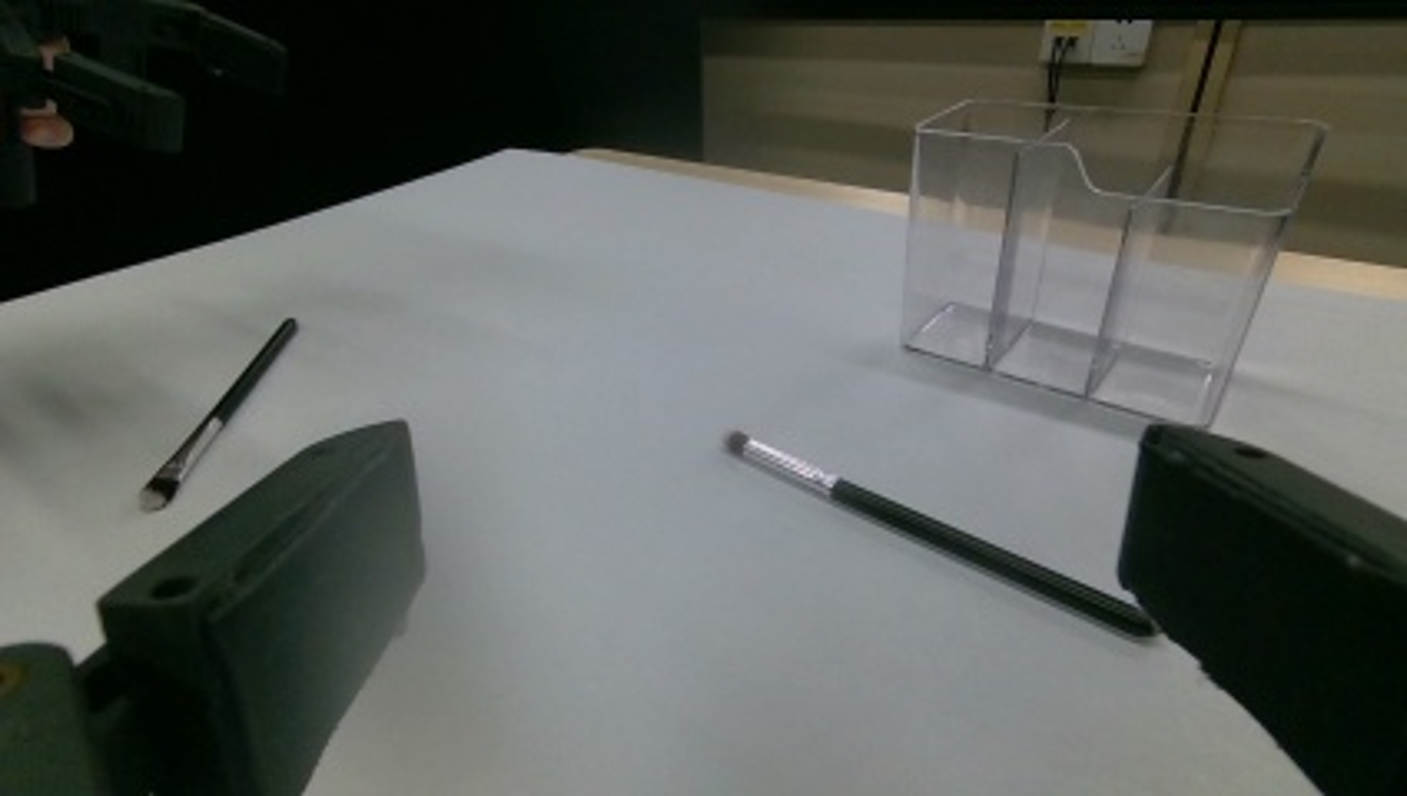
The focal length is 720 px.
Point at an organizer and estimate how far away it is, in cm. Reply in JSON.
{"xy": [1100, 217], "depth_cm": 25.4}
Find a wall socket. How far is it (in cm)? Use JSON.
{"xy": [1110, 41], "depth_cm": 125.3}
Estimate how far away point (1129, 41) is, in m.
1.24
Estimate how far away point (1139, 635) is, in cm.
19.7
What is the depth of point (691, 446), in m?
0.29
